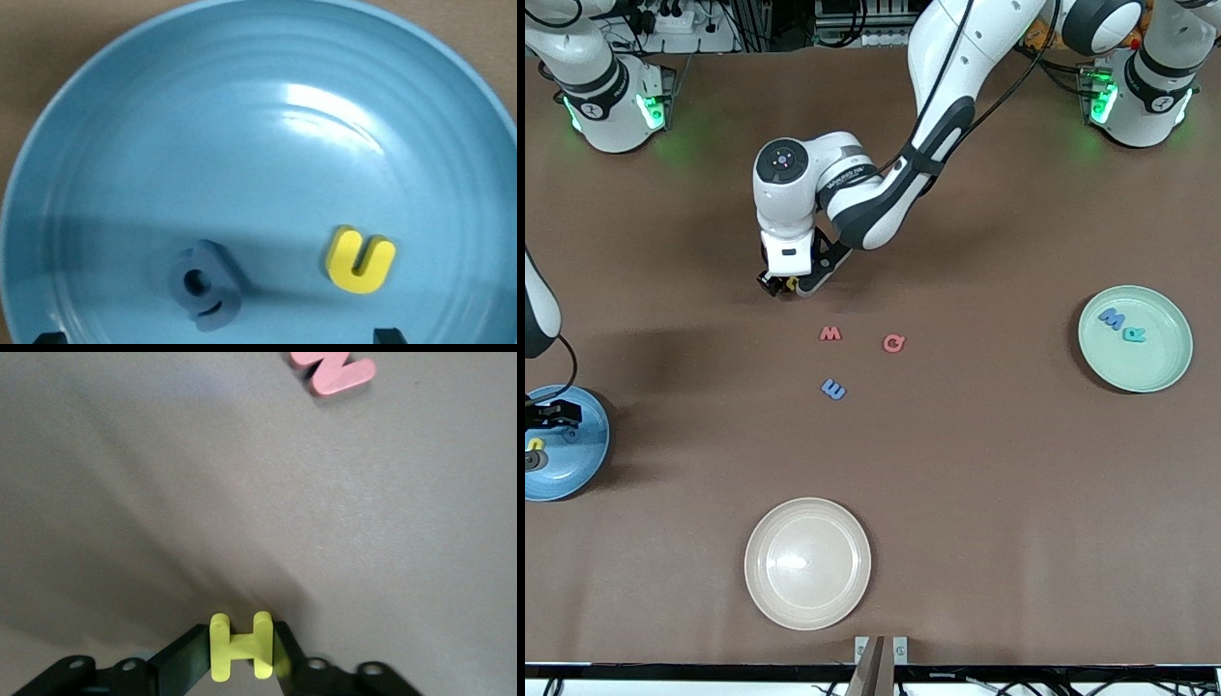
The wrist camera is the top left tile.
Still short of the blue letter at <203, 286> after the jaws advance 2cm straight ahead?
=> Yep.
